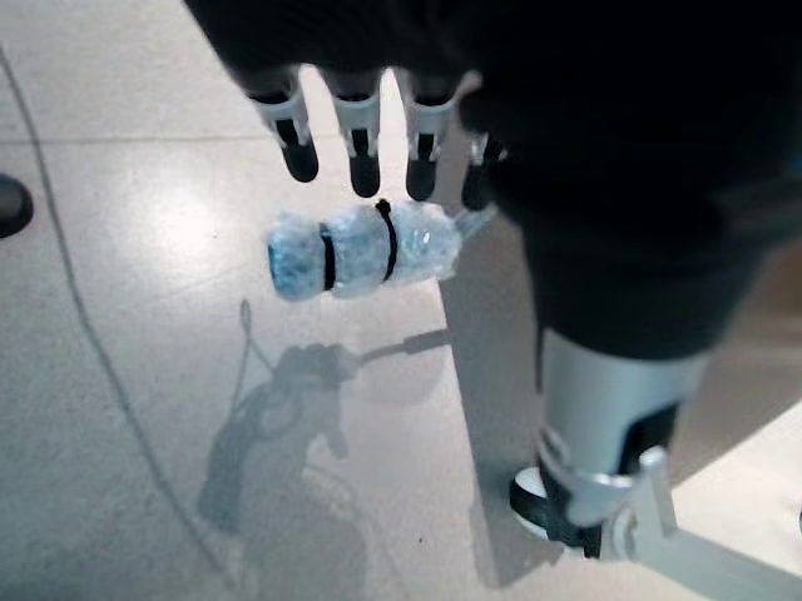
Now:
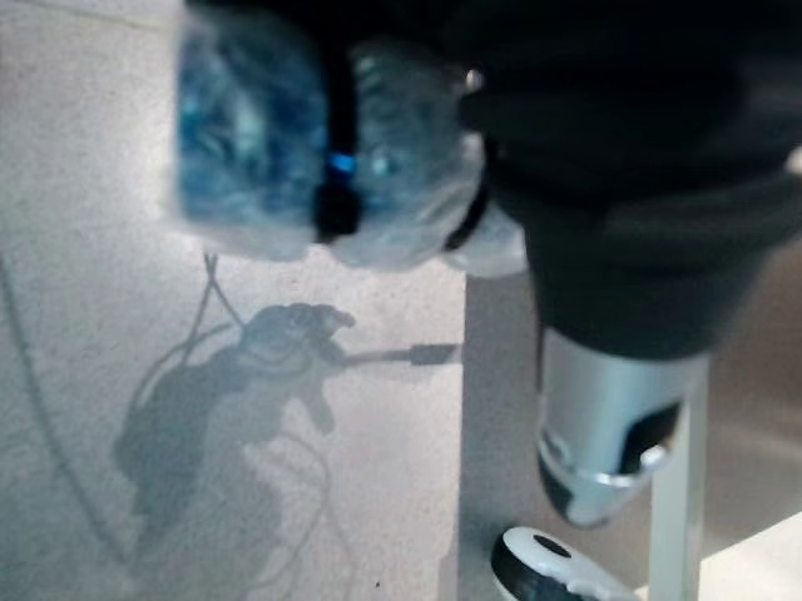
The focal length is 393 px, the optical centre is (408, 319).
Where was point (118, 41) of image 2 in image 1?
[118, 157]
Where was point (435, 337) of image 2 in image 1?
[421, 328]
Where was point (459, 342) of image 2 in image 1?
[442, 328]
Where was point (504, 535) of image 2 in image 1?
[516, 477]
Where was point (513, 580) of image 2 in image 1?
[528, 508]
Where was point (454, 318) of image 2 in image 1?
[434, 308]
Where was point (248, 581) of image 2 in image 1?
[317, 554]
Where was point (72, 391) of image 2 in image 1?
[149, 432]
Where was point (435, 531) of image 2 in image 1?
[459, 486]
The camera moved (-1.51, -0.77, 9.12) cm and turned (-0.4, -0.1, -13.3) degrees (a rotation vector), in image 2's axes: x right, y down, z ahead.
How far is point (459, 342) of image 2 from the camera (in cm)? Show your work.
Same point in image 1: (442, 328)
Lens distortion: small
Without the rotation = (442, 328) rotated by (0.4, 0.1, 13.3) degrees = (440, 333)
Disparity in x = 440 − 459 = -19 px
Pixels from centre = 440 − 408 = 32 px
Depth = (focal length × move right − pixels from centre × move ahead) ÷ disparity = (393 × (-1.51) − 32 × 9.12) ÷ (-19) = (-593.43 − 291.84) ÷ (-19) = -885.27 ÷ (-19) = 46.6 cm
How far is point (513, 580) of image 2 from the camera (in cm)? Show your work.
Same point in image 1: (528, 508)
Lens distortion: small
Without the rotation = (528, 508) rotated by (0.4, 0.1, 13.3) degrees = (482, 527)
Disparity in y = 527 − 580 = -53 px
Pixels from centre = 527 − 319 = 208 px
Depth = (focal length × move down − pixels from centre × move ahead) ÷ disparity = (393 × (-0.77) − 208 × 9.12) ÷ (-53) = (-302.61 − 1896.96) ÷ (-53) = -2199.57 ÷ (-53) = 41.5 cm
